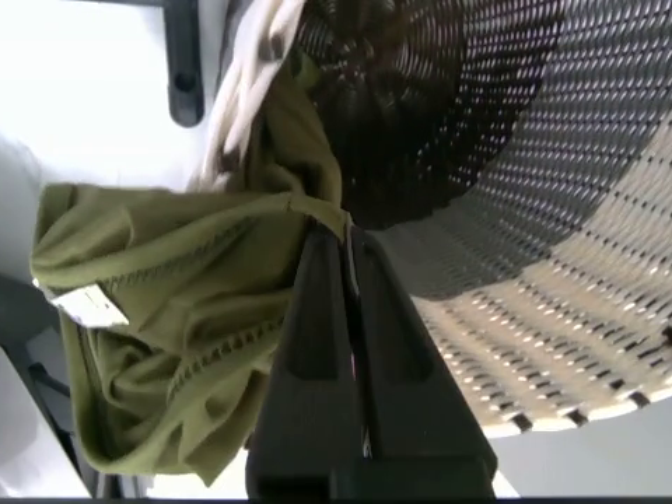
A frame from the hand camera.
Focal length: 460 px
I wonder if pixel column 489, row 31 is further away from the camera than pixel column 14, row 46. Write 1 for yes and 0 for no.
1
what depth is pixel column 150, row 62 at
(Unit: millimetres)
About 495mm
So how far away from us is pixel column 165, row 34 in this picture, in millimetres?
About 483mm
